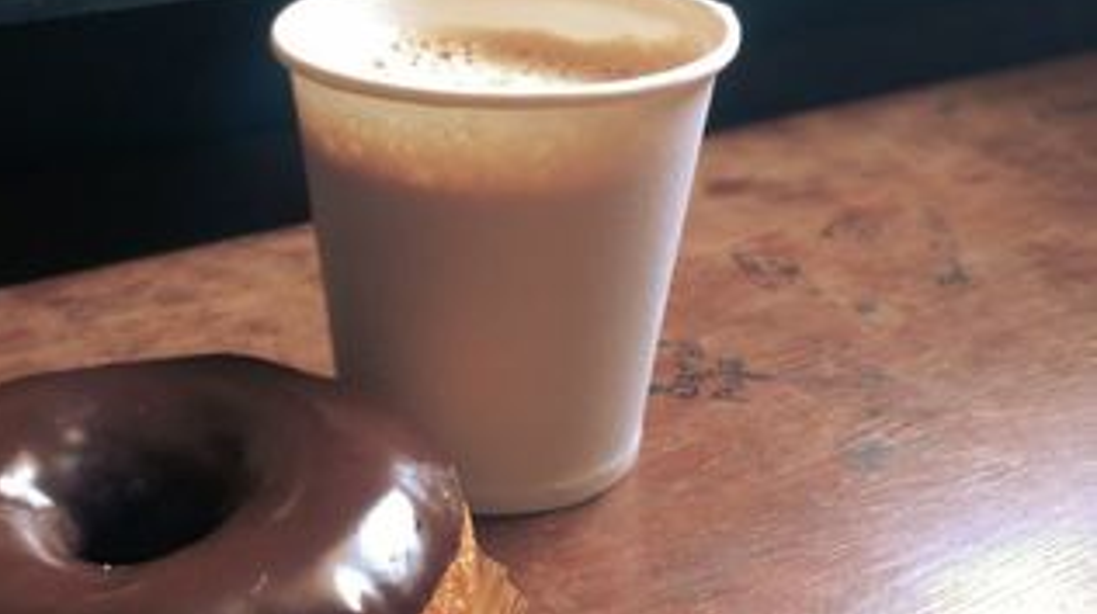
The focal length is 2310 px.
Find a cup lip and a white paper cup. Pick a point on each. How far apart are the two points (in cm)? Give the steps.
Cup lip: pixel (512, 91), depth: about 34.3 cm
White paper cup: pixel (501, 202), depth: about 35.4 cm
Gap in the image plane: about 1.5 cm
Depth gap = 35.4 - 34.3 = 1.1 cm
Distance = sqrt(gap in the image plane^2 + depth gap^2) = sqrt(1.5^2 + 1.1^2) = 1.9 cm
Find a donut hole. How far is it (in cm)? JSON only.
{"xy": [151, 504], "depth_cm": 34.1}
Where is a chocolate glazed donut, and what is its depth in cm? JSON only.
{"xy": [126, 581], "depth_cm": 30.8}
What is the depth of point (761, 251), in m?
0.47
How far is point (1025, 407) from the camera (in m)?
0.41
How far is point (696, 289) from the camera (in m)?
0.46
